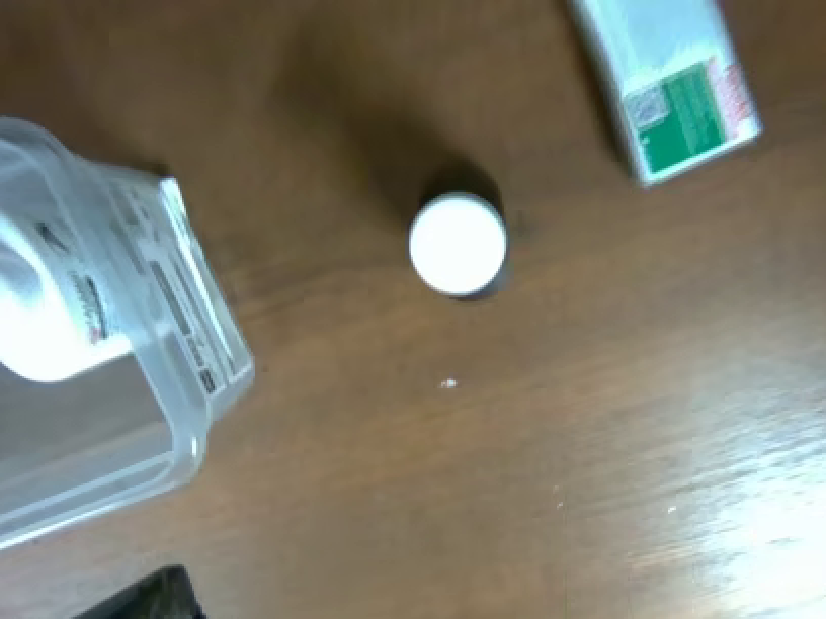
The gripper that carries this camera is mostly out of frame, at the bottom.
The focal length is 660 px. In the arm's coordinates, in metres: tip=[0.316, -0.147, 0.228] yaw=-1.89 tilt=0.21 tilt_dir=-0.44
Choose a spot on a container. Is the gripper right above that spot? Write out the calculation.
Container: pixel (19, 435)
Where the gripper would land: (482, 332)
Error right in the picture ≈ -0.237 m
Error up in the picture ≈ -0.056 m
Picture right, in the arm's axes = (cos(yaw), sin(yaw)) = (cos(-1.89), sin(-1.89)) = (-0.314, -0.949)
Picture up, in the arm's axes = (-sin(yaw), cos(yaw)) = (0.949, -0.314)
Move = error right × picture right + error up × picture up = -0.237 × (-0.314, -0.949) + (-0.056) × (0.949, -0.314) = (0.021, 0.242) m
Goal = tip + move = (0.316, -0.147) + (0.021, 0.242) = (0.337, 0.095) m
Distance to move = √(0.021² + 0.242²) = 0.243 m
Lined up (within 0.02 m)? 0.243 ≥ 0.02, so no
